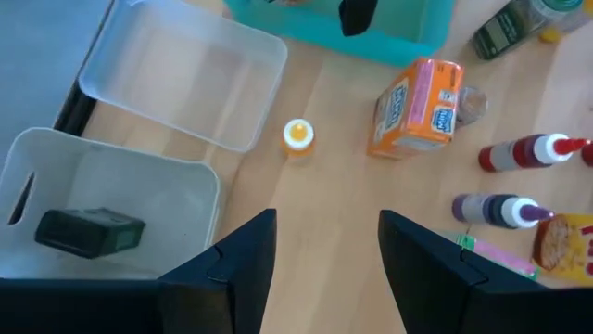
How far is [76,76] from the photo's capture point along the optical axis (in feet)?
1.206

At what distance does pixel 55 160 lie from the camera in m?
0.316

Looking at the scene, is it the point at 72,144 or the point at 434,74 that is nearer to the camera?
the point at 434,74

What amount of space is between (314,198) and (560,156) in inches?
9.67

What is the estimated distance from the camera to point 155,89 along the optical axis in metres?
0.365

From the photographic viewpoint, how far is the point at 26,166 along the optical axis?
288 millimetres

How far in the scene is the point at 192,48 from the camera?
1.219 feet

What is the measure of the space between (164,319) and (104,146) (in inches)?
13.44

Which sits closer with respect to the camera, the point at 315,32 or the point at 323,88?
the point at 315,32

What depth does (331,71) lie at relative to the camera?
37.7 centimetres

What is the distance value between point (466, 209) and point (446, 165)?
61mm

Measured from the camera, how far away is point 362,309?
0.352 metres

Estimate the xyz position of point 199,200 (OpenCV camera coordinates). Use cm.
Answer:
(-11.7, 3.6, 35.3)

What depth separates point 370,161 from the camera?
14.51 inches

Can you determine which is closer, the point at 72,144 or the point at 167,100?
the point at 72,144

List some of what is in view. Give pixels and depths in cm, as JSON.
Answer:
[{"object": "orange carton", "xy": [417, 109], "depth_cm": 24.8}, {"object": "dark green box", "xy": [88, 230], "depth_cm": 26.8}, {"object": "small orange-capped jar", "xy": [296, 135], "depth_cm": 26.7}]

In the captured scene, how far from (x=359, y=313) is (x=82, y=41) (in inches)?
18.83

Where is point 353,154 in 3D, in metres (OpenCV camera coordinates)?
(0.066, -0.019, 0.368)
